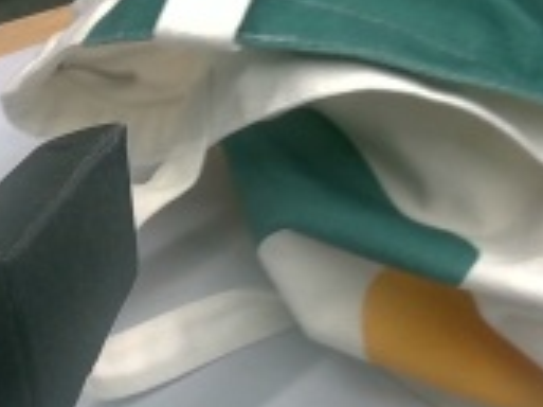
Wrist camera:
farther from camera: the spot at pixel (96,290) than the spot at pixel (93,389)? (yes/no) no
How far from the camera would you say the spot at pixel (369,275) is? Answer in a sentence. The camera is separated from the spot at pixel (369,275) by 233 millimeters.
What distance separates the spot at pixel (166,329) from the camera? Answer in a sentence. Along the camera's viewing axis, the spot at pixel (166,329) is 282 millimeters out.
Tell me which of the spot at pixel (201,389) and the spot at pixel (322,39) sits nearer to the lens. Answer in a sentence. Of the spot at pixel (201,389) and the spot at pixel (322,39), the camera is closer to the spot at pixel (322,39).
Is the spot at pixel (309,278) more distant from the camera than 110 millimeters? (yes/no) yes
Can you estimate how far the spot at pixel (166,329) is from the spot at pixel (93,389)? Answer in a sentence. The vector from the spot at pixel (93,389) to the spot at pixel (166,329) has a length of 36 millimeters.
